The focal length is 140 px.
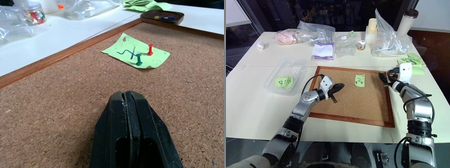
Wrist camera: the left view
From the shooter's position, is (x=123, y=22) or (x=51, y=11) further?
(x=51, y=11)

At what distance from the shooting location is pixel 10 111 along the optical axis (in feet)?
0.374

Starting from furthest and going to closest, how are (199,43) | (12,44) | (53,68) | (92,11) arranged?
1. (92,11)
2. (12,44)
3. (199,43)
4. (53,68)

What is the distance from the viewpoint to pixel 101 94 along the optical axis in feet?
0.419

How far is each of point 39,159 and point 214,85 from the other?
16.3 centimetres

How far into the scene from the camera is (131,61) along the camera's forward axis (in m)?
0.171

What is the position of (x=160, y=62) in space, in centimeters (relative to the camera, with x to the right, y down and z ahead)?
(5.8, -2.8, 16.8)

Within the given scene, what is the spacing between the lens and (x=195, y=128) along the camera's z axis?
9.9 centimetres

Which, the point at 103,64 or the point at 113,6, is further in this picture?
the point at 113,6

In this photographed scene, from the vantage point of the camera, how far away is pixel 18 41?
25.0 cm

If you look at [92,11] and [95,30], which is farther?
[92,11]

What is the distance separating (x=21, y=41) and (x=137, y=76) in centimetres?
23.2

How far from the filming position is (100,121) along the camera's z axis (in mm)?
77

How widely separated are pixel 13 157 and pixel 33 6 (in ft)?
1.167

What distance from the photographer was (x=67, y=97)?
126 millimetres

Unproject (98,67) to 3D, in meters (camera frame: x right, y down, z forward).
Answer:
(-0.018, -0.020, 0.161)

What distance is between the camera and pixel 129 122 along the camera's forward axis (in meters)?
0.064

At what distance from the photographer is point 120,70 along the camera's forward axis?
0.157 m

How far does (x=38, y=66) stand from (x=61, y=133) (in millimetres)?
101

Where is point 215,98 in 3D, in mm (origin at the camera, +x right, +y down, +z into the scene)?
(91, 13, 121)

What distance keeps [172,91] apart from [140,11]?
0.364 meters

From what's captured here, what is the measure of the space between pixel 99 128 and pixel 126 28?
0.751ft

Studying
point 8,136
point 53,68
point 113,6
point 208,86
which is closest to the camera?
point 8,136
